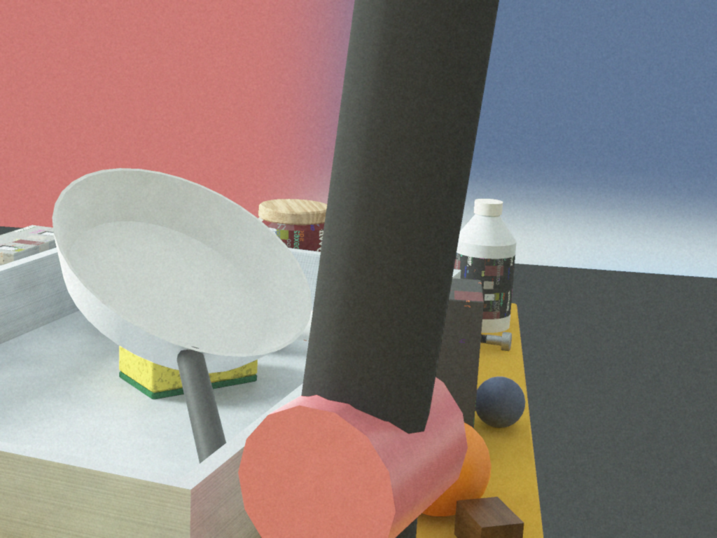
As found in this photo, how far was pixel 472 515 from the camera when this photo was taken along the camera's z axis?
2.472ft

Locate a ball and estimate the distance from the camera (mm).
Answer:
[500,402], 954 mm

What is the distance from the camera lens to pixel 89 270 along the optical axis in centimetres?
100.0

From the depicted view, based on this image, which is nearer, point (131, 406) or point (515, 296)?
point (131, 406)

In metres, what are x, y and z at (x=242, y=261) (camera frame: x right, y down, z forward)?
(-0.110, -0.007, 1.107)

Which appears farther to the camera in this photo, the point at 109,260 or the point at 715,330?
the point at 715,330

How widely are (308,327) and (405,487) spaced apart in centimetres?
56.1

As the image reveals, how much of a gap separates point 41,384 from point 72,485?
35.6cm

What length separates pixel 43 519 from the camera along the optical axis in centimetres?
68.9

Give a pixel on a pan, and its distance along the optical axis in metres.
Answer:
(178,279), 1.050 metres

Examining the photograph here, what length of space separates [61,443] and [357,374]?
411 millimetres

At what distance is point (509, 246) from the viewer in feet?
4.061

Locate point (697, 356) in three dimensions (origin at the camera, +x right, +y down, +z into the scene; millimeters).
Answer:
(1214, 313, 4174)

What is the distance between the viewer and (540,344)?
421.9cm

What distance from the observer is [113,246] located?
3.418 ft

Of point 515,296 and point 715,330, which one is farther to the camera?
point 515,296

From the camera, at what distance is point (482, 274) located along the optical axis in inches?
48.66

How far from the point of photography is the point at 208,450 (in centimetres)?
81.3

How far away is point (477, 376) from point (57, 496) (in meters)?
0.335
